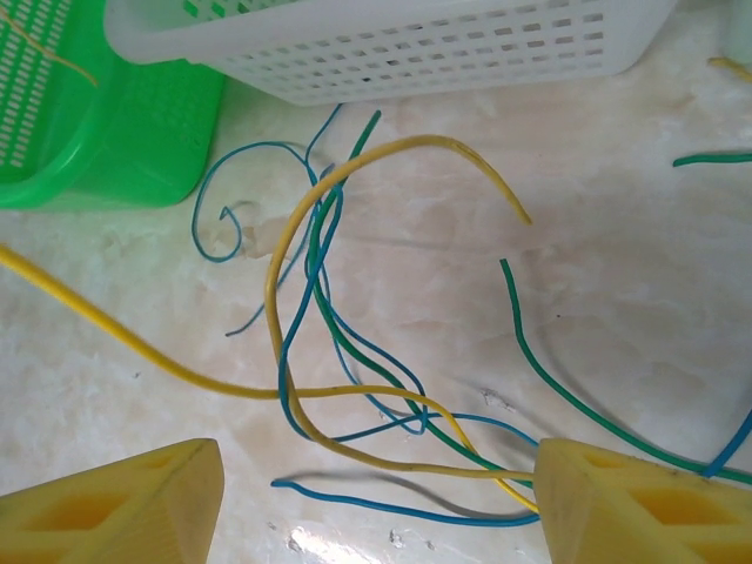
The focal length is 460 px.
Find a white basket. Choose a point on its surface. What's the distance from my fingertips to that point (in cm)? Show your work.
Where the fingertips would meet: at (379, 461), depth ≈ 9.3 cm
White basket: at (346, 65), depth ≈ 21.4 cm
Ahead = object depth − fingertip depth = 21.4 − 9.3 = 12.1 cm
Right of the fingertips ≈ -1.5 cm
Down from the fingertips ≈ -13.8 cm
Distance = √(ahead² + right² + down²) = √(12.1² + (-1.5)² + (-13.8)²) = 18.4 cm
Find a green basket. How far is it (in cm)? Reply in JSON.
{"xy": [123, 143], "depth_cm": 24.2}
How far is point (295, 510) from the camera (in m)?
0.232
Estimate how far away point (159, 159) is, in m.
0.270
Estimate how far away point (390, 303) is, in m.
0.236
